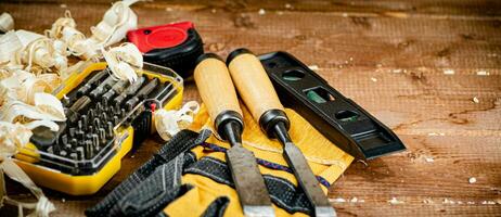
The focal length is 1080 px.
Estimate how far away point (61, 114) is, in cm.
83.4
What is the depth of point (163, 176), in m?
0.804
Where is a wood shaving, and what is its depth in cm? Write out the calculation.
Position in the image: (175, 119)
Edge pixels: (156, 129), (198, 105)
Size in the image = √((198 − 156)² + (129 − 105)²) = 48 px
Real size ≈ 4.0 cm
Distance from the camera = focal length × real size / size in the image = 1080 × 4.0 / 48 = 90.0 cm
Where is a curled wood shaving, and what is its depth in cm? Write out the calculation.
Position in the image: (124, 61)
Edge pixels: (110, 49), (137, 74)
Size in the image = √((137 − 110)² + (74 − 49)²) = 37 px
Real size ≈ 3.1 cm
Distance from the camera = focal length × real size / size in the image = 1080 × 3.1 / 37 = 90.5 cm
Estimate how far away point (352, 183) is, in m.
0.858
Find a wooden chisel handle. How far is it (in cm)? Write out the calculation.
Position in the image: (256, 89)
Edge pixels: (234, 50), (273, 136)
Size in the image = √((273 − 234)² + (136 − 50)²) = 94 px
Real size ≈ 7.8 cm
Distance from the camera = focal length × real size / size in the image = 1080 × 7.8 / 94 = 89.6 cm
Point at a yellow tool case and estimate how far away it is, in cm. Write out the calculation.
Position in the image: (98, 126)
Edge pixels: (33, 178), (169, 69)
Size in the image = √((169 − 33)² + (178 − 69)²) = 174 px
Real size ≈ 13.6 cm
Distance from the camera = focal length × real size / size in the image = 1080 × 13.6 / 174 = 84.4 cm
